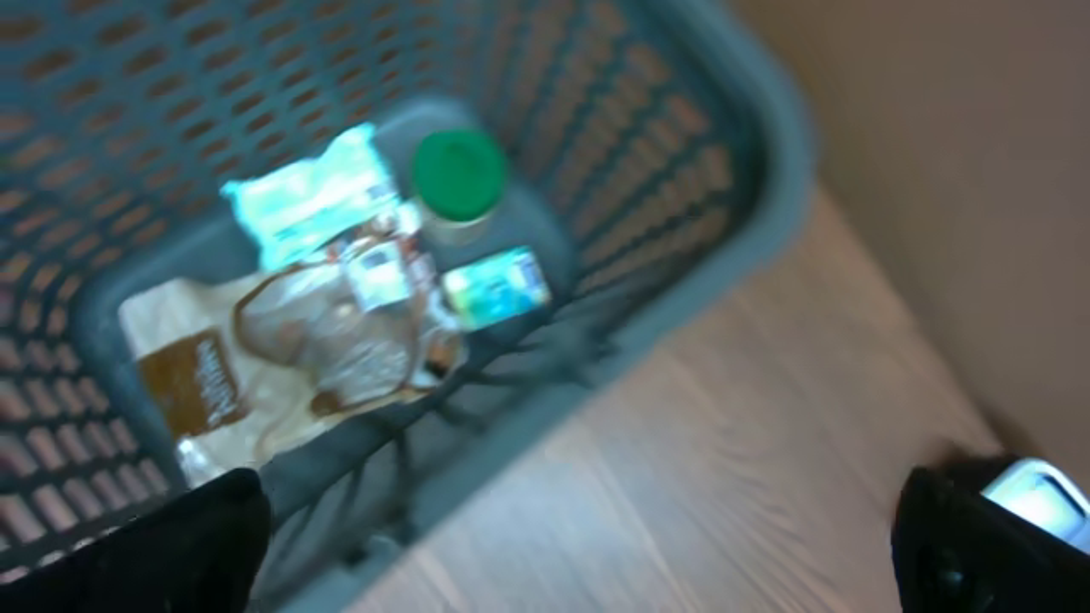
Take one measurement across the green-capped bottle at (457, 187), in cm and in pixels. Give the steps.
Real span ≈ 6.5 cm
Edges: (414, 187), (504, 187)
Span in pixels = 504 - 414 = 90 px
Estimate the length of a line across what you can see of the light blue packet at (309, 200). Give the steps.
Real span ≈ 11.9 cm
Edges: (245, 229), (386, 166)
Span in pixels = √((386 - 245)² + (229 - 166)²) = 154 px
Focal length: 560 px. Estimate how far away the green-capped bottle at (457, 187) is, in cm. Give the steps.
Depth = focal length × real span / span in pixels = 560 × 6.5 / 90 = 40.4 cm
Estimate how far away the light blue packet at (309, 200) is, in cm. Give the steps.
Depth = focal length × real span / span in pixels = 560 × 11.9 / 154 = 43.3 cm
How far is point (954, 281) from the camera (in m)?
0.56
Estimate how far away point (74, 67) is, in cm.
27.1
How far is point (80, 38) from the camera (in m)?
0.26
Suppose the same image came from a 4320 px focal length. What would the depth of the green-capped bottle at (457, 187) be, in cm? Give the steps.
Depth = focal length × real span / span in pixels = 4320 × 6.5 / 90 = 312.0 cm
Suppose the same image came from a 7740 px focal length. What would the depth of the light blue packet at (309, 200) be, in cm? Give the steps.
Depth = focal length × real span / span in pixels = 7740 × 11.9 / 154 = 598.1 cm
